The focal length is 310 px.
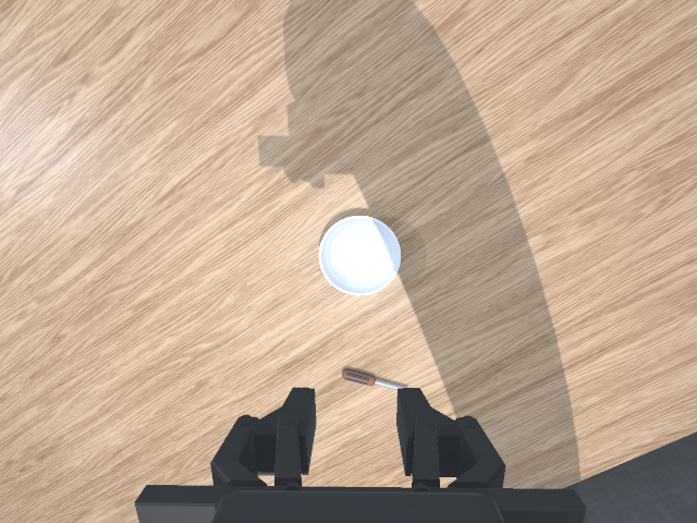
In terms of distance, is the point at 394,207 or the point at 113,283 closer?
the point at 394,207

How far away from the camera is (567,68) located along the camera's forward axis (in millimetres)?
332

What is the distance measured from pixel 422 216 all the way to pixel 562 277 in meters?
0.195

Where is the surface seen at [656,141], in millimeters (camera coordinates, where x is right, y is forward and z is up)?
(345, 345, 135)

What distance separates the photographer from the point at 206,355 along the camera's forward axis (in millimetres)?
444

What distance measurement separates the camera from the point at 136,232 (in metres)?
0.403

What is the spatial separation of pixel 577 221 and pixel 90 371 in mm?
700

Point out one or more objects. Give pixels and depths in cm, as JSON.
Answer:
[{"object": "bowl", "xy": [359, 255], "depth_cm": 39.1}, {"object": "screwdriver", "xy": [367, 379], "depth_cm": 42.4}]

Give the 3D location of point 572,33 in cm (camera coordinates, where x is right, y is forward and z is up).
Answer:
(23.5, 32.4, 24.0)

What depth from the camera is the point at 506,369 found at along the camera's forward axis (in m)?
0.425

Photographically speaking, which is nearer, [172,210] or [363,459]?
[172,210]

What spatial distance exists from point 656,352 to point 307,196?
0.500 metres

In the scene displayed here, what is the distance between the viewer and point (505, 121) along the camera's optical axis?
1.141 ft

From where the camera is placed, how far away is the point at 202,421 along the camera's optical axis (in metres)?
0.473

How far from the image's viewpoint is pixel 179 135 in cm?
37.0

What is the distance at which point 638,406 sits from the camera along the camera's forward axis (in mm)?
429

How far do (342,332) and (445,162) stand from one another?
0.834 ft

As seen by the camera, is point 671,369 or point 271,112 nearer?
point 271,112
